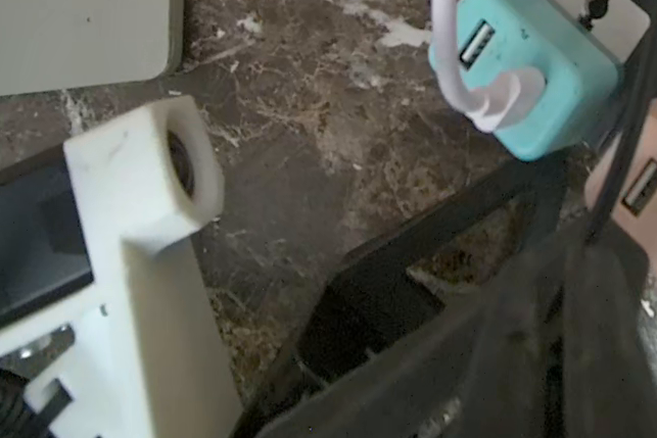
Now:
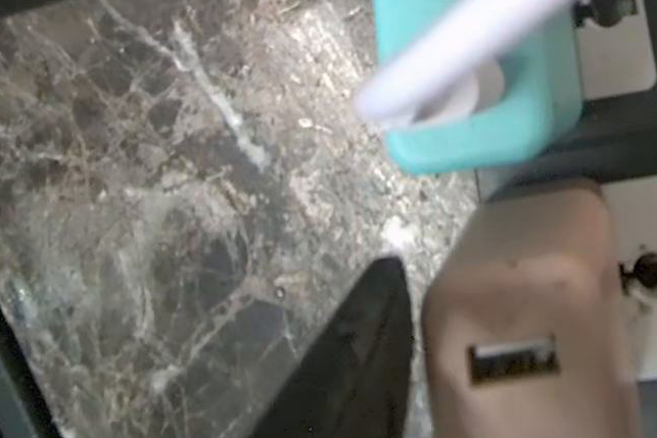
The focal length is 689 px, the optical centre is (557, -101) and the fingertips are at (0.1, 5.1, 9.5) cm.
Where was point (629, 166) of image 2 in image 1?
out of view
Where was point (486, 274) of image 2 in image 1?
[620, 175]
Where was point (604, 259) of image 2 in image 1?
out of view
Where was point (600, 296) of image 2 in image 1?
out of view
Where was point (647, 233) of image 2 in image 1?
out of view
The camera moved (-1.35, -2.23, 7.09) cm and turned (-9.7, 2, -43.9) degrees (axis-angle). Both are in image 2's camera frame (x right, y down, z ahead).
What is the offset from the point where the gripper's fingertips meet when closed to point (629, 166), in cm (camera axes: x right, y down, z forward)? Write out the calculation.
Match in image 1: out of view, so can't triangulate
Depth by eye ≈ 13.9 cm
Right of the camera ≈ 1.5 cm
Down from the camera ≈ 5.0 cm
From the fingertips = (right, down, depth) - fingertips = (1.5, 5.0, 13.9) - (0.1, 5.1, 9.5) = (1.4, -0.1, 4.4) cm
Between the fingers? no
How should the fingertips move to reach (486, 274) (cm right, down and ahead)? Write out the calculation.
Match in image 1: (620, 175)
Lens distortion: small
Without the rotation = (620, 175) rotated by (9.7, -2, 43.9) degrees = (438, 18)
Disparity in y = 18 - 274 = -256 px
Pixels from centre = 18 - (-101) = 119 px
Depth = (focal length · move down - pixels from centre · move ahead) / disparity = (689 · (-2.23) - 119 · 7.09) / (-256) = (-1536.47 - 843.71) / (-256) = -2380.18 / (-256) = 9.3 cm
Right of the camera ≈ -1.0 cm
Down from the camera ≈ 4.7 cm
From the fingertips = (right, down, depth) - fingertips = (-1.0, 4.7, 9.3) - (0.1, 5.1, 9.5) = (-1.1, -0.4, -0.2) cm
Between the fingers? yes
